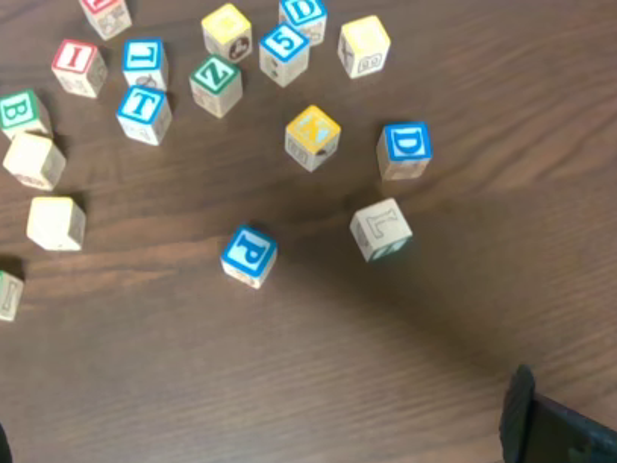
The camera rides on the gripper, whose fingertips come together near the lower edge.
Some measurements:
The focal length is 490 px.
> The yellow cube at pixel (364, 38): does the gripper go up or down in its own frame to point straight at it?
up
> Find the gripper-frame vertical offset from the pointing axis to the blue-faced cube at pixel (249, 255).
down: 59 millimetres
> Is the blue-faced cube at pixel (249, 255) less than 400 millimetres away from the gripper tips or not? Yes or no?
yes
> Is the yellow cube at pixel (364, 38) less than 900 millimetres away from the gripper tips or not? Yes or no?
yes
